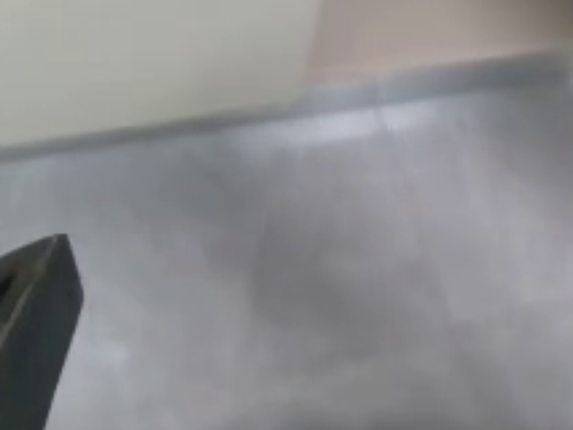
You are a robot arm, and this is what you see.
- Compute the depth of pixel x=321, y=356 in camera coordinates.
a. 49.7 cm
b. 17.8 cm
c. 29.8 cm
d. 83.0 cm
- d.
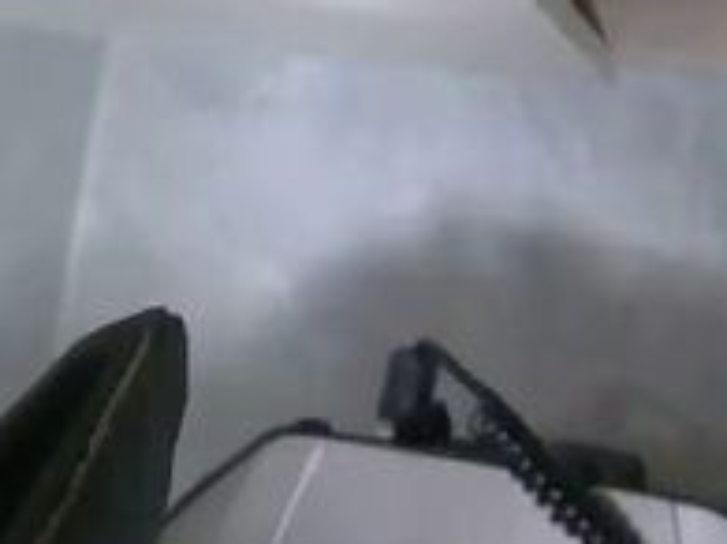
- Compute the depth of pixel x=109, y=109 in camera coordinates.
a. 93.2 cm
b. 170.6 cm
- a.
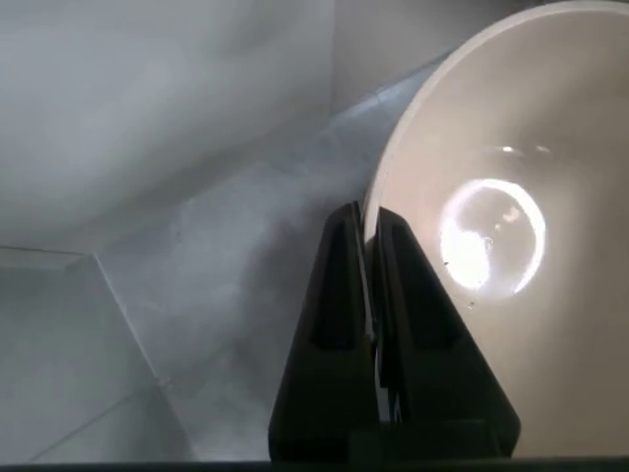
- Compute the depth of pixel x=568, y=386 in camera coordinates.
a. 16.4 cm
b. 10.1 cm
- a.
